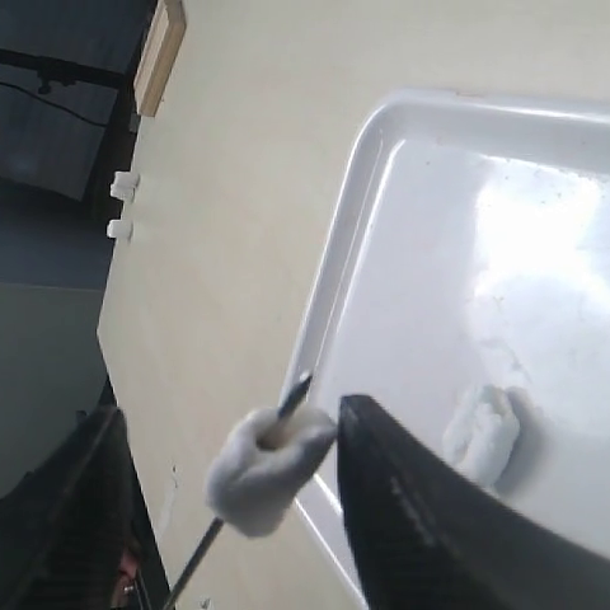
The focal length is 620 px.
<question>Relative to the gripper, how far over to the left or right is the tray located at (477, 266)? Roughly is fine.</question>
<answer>Right 3in</answer>
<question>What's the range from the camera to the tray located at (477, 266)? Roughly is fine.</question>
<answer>9in</answer>
